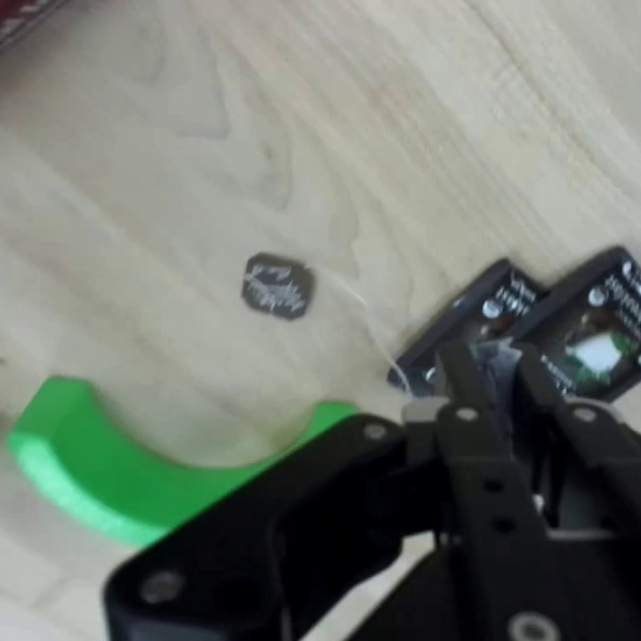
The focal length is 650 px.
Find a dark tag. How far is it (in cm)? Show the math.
Position in the image: (279, 287)
Endpoints: (242, 276), (311, 296)
Span in pixels = √((311 - 242)² + (296 - 276)²) = 72 px
True span ≈ 2.9 cm
Depth = focal length × true span / span in pixels = 650 × 2.9 / 72 = 26.2 cm
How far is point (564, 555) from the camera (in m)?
0.092
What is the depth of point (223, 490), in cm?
32.2
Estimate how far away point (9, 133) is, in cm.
23.7
